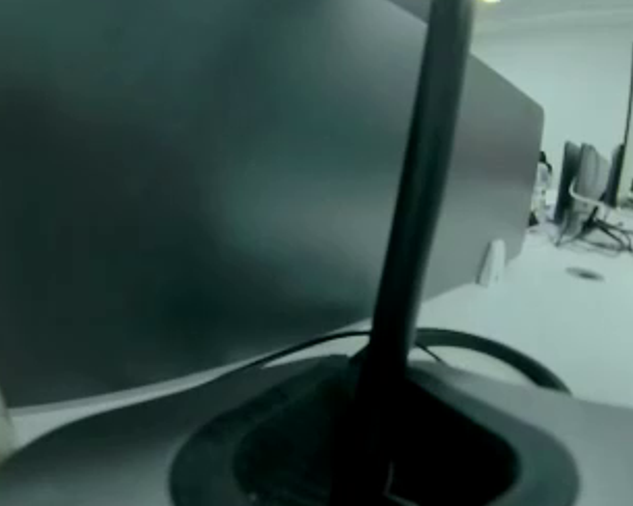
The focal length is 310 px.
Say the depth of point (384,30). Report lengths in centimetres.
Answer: 18.4 centimetres
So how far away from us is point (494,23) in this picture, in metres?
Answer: 3.254 metres
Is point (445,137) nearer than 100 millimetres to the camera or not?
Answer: yes
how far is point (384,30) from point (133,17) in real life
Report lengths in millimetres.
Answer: 161 millimetres
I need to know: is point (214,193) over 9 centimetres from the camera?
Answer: yes
